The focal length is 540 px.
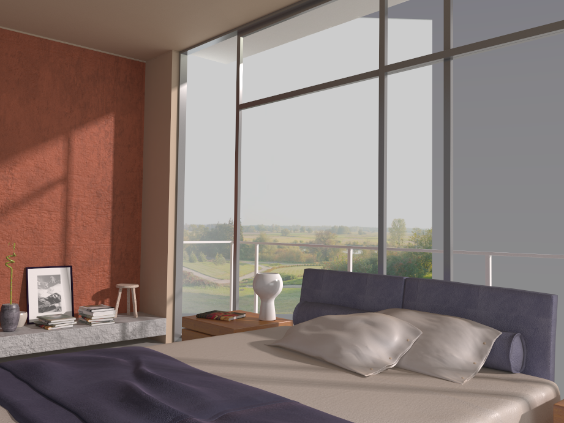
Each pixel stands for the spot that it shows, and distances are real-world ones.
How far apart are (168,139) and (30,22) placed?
172cm

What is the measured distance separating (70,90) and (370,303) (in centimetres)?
402

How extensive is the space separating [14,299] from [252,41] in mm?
3495

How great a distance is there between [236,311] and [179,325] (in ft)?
5.48

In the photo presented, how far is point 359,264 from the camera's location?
75.5ft

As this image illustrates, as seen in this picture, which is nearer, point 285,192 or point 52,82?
point 52,82

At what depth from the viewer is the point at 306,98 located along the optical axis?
23.1 metres

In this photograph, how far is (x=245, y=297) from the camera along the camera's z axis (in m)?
22.6

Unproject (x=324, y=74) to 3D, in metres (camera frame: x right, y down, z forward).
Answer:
(1.80, -5.83, 23.16)

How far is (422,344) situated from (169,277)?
3634 millimetres

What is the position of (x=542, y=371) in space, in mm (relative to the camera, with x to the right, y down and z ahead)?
(1242, 765, 2631)

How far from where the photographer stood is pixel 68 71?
18.5ft

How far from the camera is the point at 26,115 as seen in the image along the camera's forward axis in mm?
5344

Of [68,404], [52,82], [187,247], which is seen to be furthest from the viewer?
[187,247]

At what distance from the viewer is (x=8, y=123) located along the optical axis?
5.23 metres

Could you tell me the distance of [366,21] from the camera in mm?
23361

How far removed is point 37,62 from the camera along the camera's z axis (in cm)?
542

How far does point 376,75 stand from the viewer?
402 cm

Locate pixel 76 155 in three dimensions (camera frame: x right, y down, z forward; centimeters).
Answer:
(-217, -60, 569)

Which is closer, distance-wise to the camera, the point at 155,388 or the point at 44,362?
the point at 155,388

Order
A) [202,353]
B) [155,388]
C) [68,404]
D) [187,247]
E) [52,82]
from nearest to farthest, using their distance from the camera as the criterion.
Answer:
[68,404]
[155,388]
[202,353]
[52,82]
[187,247]

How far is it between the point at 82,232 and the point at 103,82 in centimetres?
166

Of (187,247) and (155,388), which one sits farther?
(187,247)
